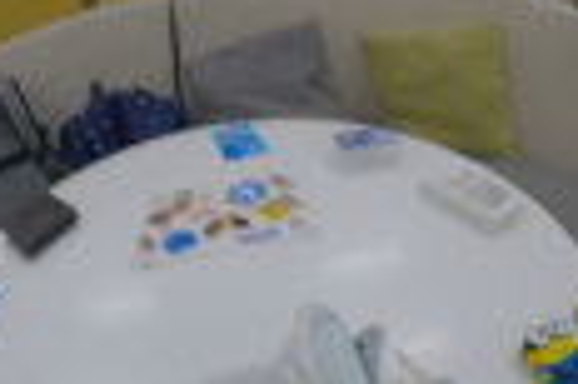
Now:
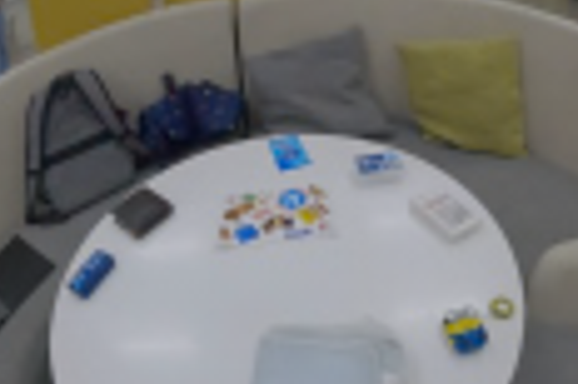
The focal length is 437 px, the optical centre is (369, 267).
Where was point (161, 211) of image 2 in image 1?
[63, 222]
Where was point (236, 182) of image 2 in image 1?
[167, 178]
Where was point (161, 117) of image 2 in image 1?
[86, 129]
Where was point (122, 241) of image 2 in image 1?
[9, 264]
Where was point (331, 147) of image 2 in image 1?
[295, 130]
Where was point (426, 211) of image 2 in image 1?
[447, 193]
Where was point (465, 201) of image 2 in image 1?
[495, 181]
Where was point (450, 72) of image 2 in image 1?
[425, 62]
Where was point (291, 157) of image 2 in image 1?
[241, 144]
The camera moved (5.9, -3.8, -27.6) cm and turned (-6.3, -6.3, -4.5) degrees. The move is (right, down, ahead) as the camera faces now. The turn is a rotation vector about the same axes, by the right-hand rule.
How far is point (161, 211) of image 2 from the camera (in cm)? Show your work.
Same point in image 1: (63, 222)
Lens distortion: too large to triangulate
Depth by eye: about 77.3 cm
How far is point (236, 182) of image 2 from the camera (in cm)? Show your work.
Same point in image 1: (167, 178)
Lens distortion: too large to triangulate
Depth by eye: about 86.3 cm
